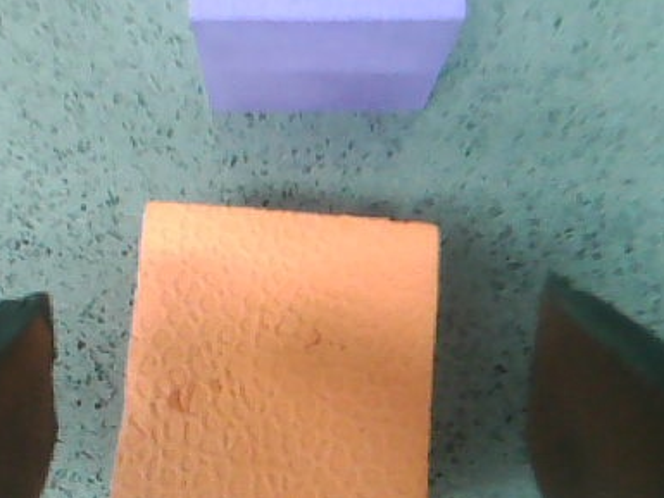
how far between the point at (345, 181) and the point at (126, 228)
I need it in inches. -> Roughly 2.4 inches
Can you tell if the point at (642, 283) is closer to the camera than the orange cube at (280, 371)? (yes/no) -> No
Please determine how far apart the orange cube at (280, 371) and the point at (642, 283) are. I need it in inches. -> Roughly 4.6 inches
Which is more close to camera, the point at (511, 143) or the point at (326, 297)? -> The point at (326, 297)
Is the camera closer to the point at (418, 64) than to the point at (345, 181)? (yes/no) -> Yes
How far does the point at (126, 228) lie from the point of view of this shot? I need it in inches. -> Roughly 9.0 inches
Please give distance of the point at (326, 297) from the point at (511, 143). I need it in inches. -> Roughly 3.8 inches
